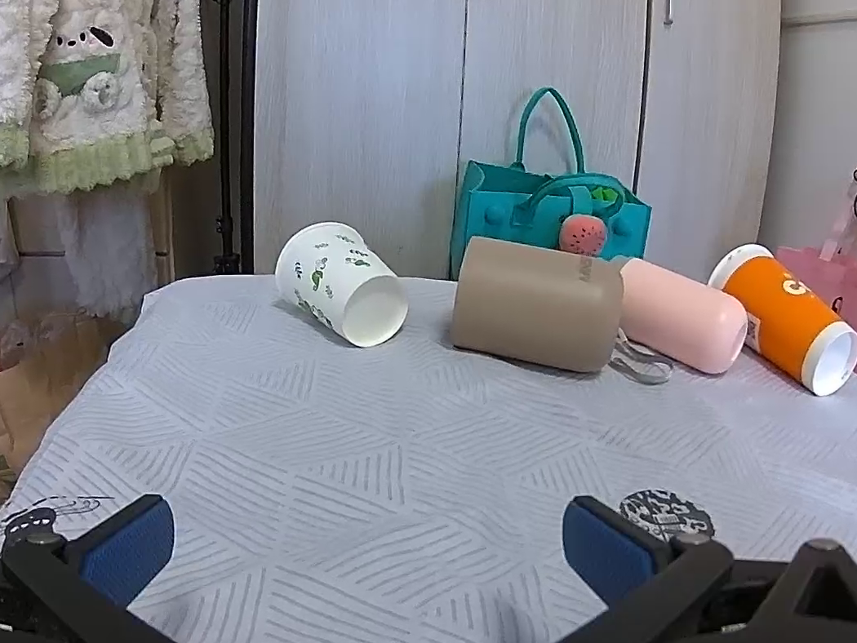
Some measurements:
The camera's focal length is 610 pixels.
Teleop here, how wide is the tan cup at pixel column 524, row 302 so I can set the jaws? No need to be exact. -> 0.07 m
What is the longest measurement of the tan cup at pixel column 524, row 302? No need to be exact. -> 0.11 m
How far off is the pink cup at pixel column 687, row 321 from whoever took this picture? No need to be exact. -> 0.39 m
